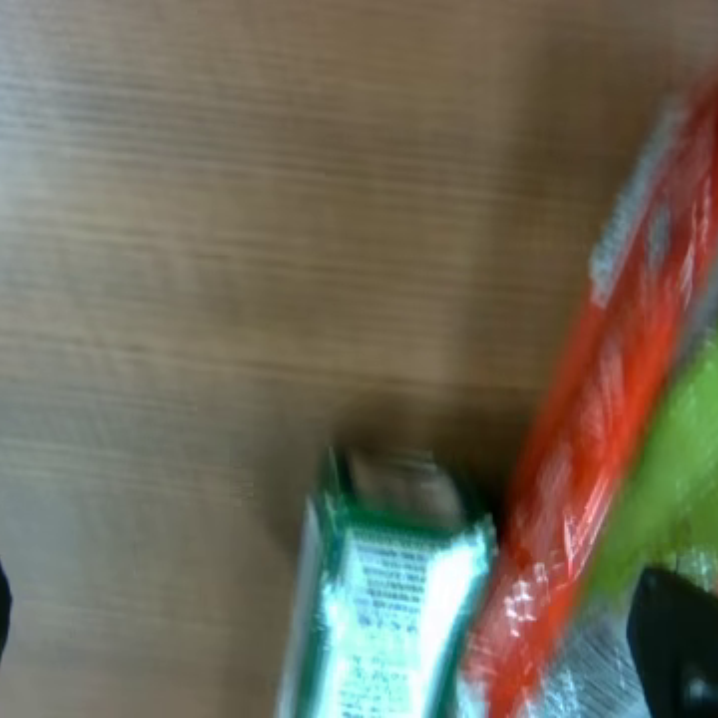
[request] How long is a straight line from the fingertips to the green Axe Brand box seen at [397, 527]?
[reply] About 1.1 in straight-line.
